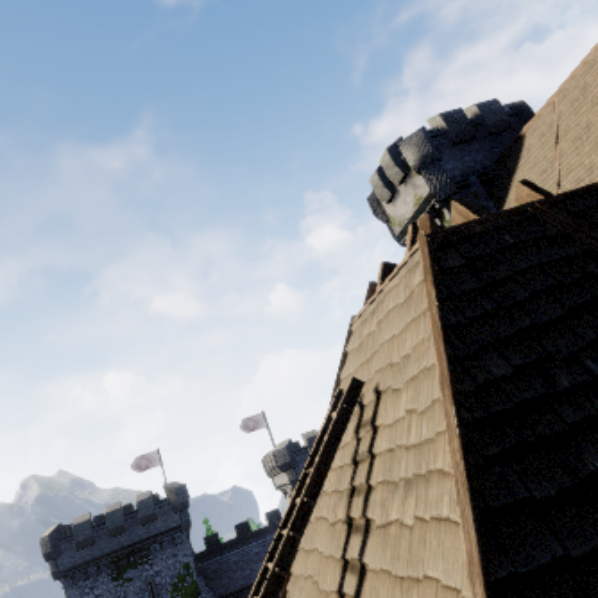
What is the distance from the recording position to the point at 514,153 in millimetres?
28098

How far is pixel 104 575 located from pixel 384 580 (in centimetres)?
4876

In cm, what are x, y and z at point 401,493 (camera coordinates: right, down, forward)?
(79, 151, 521)

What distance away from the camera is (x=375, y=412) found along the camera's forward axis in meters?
6.60

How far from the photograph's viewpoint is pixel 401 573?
15.9 feet

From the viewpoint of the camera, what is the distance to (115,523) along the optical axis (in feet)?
156

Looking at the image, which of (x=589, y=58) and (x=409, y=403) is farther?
(x=589, y=58)

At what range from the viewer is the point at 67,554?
4683 centimetres

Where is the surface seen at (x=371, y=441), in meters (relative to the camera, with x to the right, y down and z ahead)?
(0.70, 1.40, 6.48)

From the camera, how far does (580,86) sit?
22964mm

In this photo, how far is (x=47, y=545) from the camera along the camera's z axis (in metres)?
46.5

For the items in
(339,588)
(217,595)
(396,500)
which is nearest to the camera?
(396,500)

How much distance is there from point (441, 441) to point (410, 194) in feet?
93.1

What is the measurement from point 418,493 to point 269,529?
55.3 metres

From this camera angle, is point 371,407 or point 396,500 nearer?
point 396,500

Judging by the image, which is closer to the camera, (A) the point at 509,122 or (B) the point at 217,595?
(A) the point at 509,122

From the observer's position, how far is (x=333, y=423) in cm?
656

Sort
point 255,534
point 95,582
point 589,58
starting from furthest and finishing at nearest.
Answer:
point 255,534
point 95,582
point 589,58

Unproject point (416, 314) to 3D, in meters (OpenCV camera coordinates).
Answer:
(1.08, 0.09, 5.82)

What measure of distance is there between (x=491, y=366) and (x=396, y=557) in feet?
5.45

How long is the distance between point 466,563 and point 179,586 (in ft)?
164

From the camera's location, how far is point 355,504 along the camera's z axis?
21.5 feet

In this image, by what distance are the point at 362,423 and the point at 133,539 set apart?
46605mm
